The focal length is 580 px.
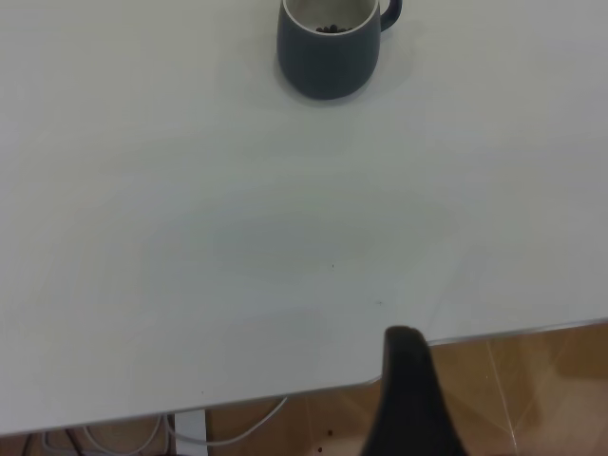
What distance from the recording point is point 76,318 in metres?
0.46

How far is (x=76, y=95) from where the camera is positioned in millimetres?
539

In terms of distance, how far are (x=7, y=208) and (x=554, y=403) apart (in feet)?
3.77

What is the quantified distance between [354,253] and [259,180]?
10.6 cm

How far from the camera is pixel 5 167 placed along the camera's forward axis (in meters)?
0.51

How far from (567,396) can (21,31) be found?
3.971 ft

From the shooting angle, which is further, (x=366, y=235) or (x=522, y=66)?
(x=522, y=66)

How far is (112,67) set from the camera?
55.1cm

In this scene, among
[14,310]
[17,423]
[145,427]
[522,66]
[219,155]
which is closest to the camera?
[17,423]

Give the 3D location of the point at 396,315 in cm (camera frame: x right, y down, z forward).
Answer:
(6.9, 6.5, 46.5)

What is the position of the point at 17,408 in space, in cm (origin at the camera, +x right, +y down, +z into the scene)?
(-21.8, 12.9, 43.8)

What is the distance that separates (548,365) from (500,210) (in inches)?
35.92

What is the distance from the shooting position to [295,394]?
44.4 centimetres

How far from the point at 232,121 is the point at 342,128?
0.10 meters

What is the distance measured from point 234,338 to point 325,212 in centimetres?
13.1

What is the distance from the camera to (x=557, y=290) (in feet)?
1.56

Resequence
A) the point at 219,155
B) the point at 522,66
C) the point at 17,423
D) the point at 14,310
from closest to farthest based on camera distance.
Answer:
the point at 17,423 → the point at 14,310 → the point at 219,155 → the point at 522,66

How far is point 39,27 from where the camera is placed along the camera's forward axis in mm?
568

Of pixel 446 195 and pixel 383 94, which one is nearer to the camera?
pixel 446 195

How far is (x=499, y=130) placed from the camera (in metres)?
0.53

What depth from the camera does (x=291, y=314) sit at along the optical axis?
0.47 meters

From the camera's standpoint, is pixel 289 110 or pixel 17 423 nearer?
pixel 17 423

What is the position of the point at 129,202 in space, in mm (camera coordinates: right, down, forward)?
(-155, -28, 500)
